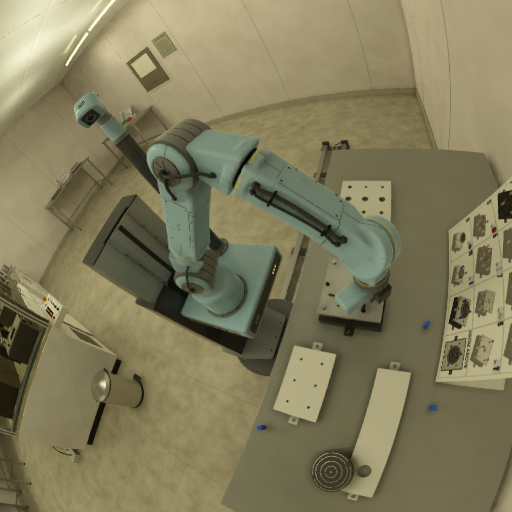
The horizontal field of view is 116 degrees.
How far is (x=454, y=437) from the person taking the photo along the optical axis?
1.071ft

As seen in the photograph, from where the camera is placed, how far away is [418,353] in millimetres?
474

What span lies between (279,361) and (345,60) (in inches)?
132.75

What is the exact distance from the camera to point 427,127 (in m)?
1.951

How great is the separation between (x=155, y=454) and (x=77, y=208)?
5.198 meters

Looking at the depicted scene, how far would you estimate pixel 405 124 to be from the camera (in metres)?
2.098

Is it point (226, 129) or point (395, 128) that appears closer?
point (395, 128)

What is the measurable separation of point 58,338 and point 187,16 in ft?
13.117

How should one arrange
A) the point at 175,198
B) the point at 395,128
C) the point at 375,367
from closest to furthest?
the point at 175,198 → the point at 375,367 → the point at 395,128

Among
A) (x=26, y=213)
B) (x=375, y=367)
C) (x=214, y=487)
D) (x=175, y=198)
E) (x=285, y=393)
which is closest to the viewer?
(x=175, y=198)

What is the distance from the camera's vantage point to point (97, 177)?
4963mm

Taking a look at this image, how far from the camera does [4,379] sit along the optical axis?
1057mm

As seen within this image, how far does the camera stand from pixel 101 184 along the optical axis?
5075 millimetres

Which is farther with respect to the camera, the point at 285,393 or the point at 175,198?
the point at 285,393

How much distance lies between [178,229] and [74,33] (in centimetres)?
397.1

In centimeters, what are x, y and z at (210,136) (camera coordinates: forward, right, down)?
(33.6, -6.6, -17.4)

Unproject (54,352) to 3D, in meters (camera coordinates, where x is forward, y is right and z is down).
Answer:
(1.385, -1.519, 0.727)

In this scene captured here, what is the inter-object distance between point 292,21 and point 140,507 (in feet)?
16.458

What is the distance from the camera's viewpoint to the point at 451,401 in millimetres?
377

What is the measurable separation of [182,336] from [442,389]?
177.7 cm

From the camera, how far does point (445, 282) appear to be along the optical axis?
0.525 meters

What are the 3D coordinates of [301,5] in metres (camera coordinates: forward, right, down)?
(1.861, 0.525, -2.888)

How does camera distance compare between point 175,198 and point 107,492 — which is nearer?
point 175,198
